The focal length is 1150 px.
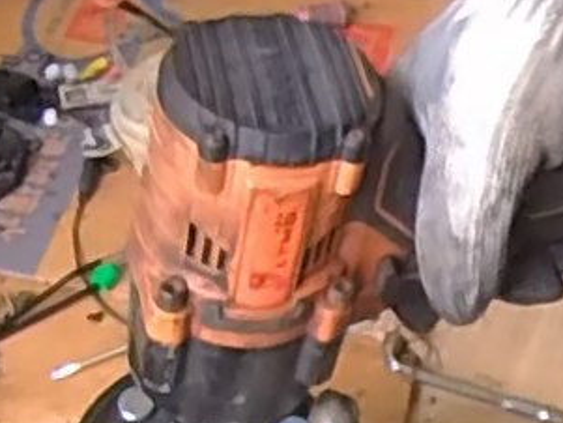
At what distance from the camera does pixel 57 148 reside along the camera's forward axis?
0.865 metres

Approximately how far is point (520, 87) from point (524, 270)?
7.8cm

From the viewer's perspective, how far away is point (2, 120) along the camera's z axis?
871 mm

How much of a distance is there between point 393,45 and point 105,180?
0.929 ft

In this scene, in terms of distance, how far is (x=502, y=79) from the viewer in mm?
345

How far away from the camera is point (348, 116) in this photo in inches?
12.85

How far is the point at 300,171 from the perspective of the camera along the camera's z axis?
0.325 metres

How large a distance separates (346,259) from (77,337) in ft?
1.332

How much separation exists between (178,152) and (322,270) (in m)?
0.063

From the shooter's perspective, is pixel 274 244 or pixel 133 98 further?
pixel 133 98

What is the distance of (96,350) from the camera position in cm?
73.5

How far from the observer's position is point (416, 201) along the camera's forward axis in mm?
363

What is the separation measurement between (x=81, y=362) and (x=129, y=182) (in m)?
0.154

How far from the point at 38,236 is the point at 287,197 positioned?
0.506 metres

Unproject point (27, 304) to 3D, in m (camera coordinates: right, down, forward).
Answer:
(-0.168, 0.061, 0.753)

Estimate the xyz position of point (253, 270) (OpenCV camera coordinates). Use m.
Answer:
(-0.008, 0.018, 0.345)

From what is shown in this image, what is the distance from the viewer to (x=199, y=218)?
34.0 centimetres

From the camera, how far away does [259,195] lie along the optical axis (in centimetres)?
32.6

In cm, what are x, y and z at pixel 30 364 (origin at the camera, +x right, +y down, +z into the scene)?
(-16.1, 9.8, 72.8)

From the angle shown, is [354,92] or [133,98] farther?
[133,98]
